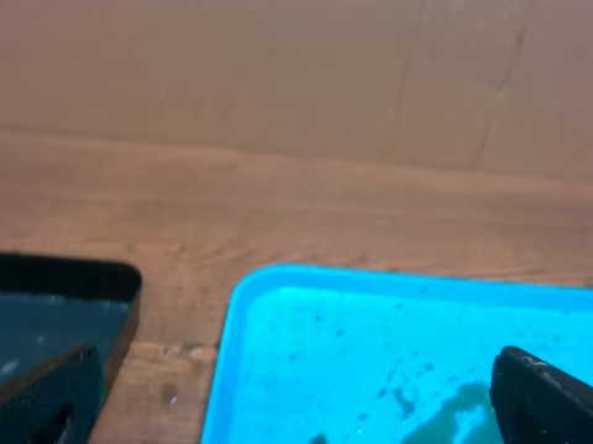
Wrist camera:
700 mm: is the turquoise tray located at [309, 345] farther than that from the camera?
no
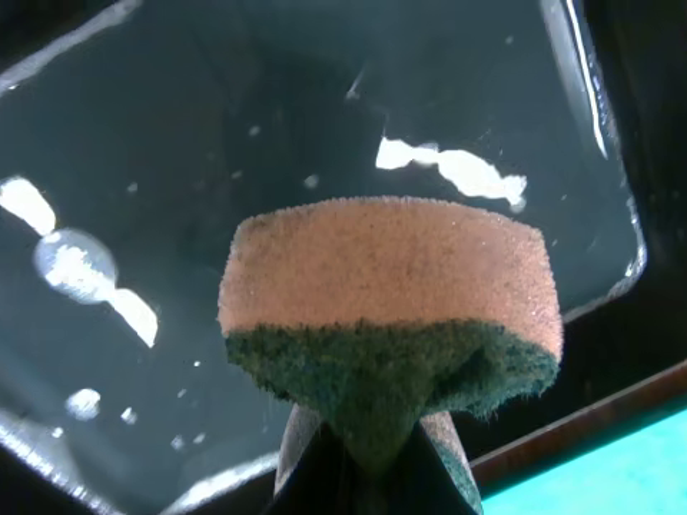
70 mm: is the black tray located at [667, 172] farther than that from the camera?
yes
